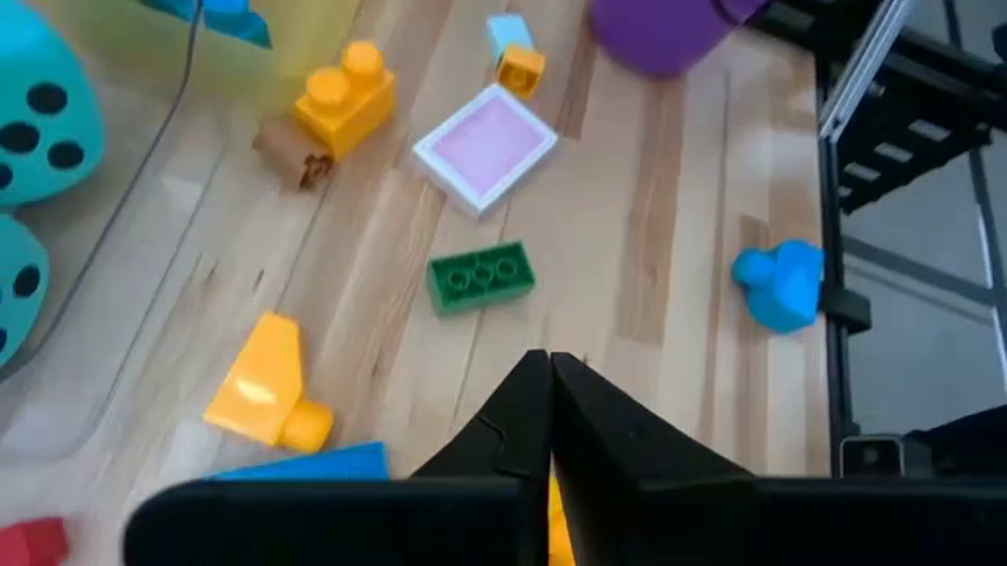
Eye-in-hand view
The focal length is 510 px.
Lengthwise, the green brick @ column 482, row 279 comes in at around 0.069 metres.
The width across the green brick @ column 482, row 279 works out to 0.036 metres.
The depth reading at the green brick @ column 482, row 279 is 0.332 metres.
